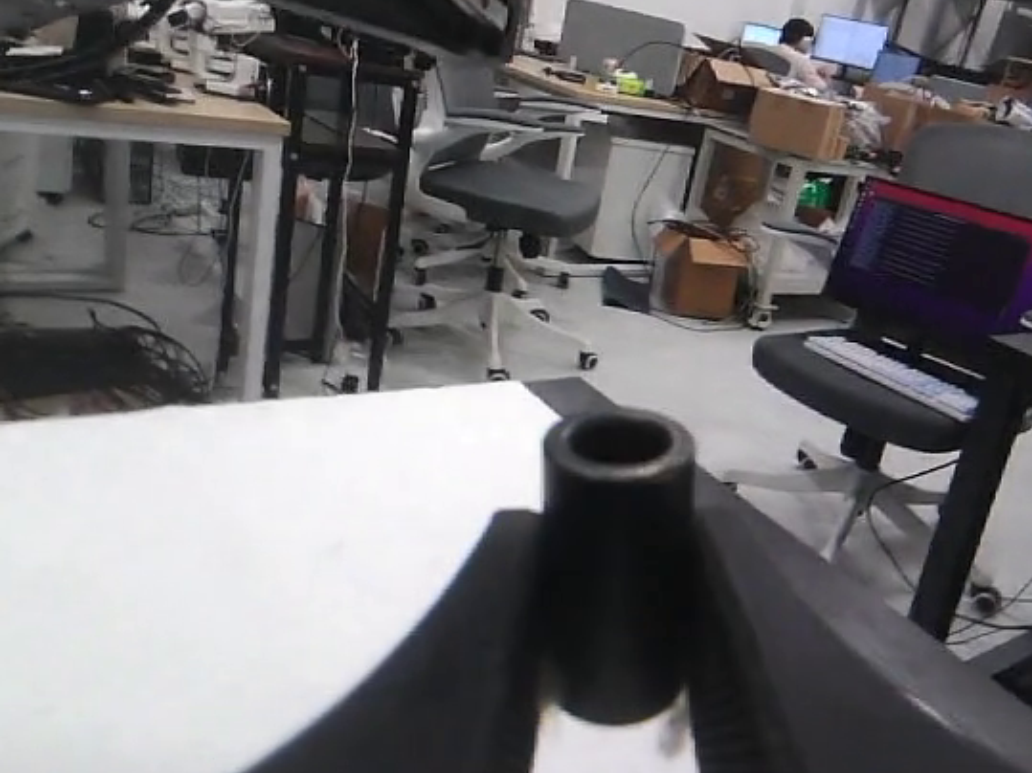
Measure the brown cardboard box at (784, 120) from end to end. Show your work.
Physical span ≈ 35.4 cm
Endpoints: (753, 113), (841, 135)
Apparent span = √((841 − 753)² + (135 − 113)²) = 91 px
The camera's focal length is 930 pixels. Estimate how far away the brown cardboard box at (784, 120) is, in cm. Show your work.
Distance = focal length × physical span ÷ apparent span = 930 × 35.4 ÷ 91 = 361.8 cm
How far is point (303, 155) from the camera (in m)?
2.04
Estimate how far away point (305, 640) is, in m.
0.49
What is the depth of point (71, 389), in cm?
184.8
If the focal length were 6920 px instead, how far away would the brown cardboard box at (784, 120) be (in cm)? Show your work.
Distance = focal length × physical span ÷ apparent span = 6920 × 35.4 ÷ 91 = 2692.0 cm
